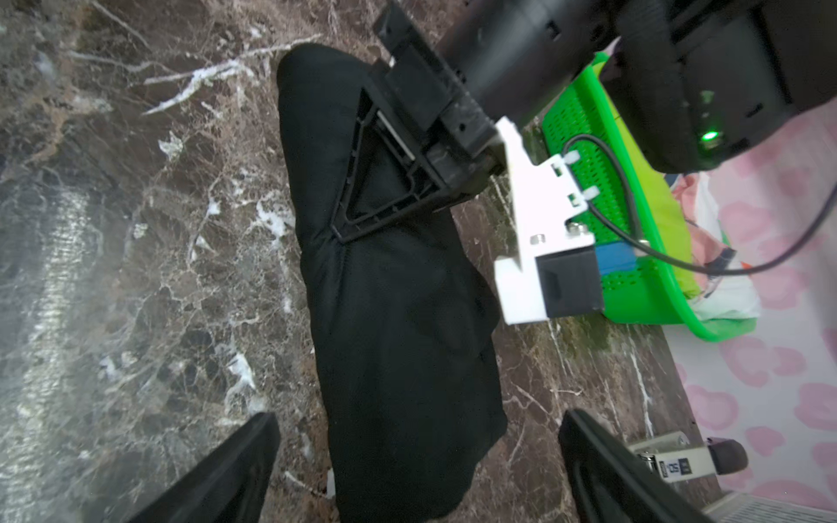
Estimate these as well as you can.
Compute the lateral displacement of the basket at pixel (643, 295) from the center of the fingertips. Answer: Compared with the fingertips, the basket sits off to the side by 9.8in right.
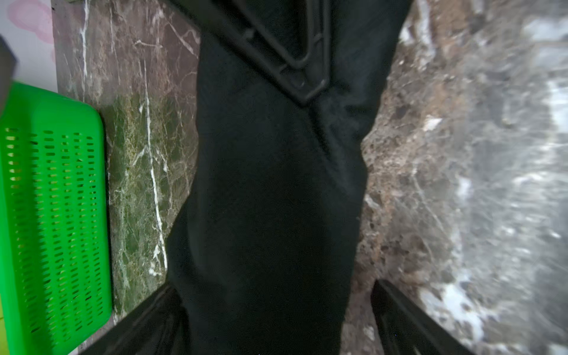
Compute the lateral displacement of the glossy green plastic basket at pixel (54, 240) from the center of the fingertips. Answer: Compared with the fingertips, the glossy green plastic basket sits off to the side by 10.1in left.
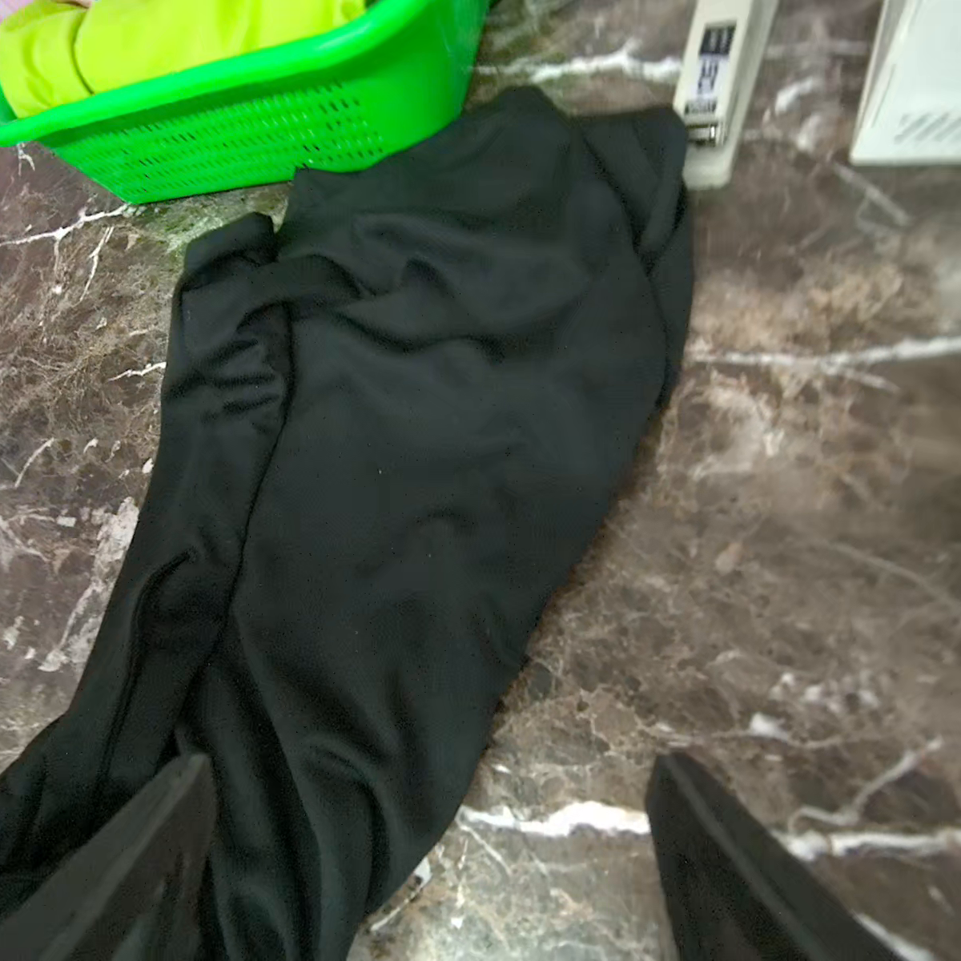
Compute the lateral displacement of the basket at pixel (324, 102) from the center of the fingertips. Answer: Compared with the fingertips, the basket sits off to the side by 2.3in left.
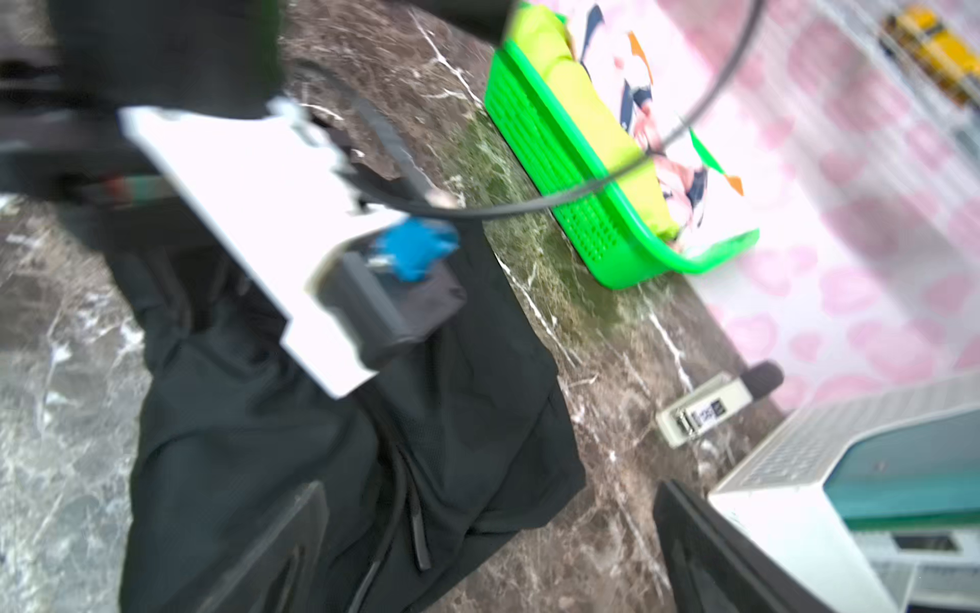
Compute the lateral displacement of the basket at pixel (624, 254) from the center of the fingertips. Answer: Compared with the fingertips, the basket at pixel (624, 254) sits off to the side by 5.4in right.
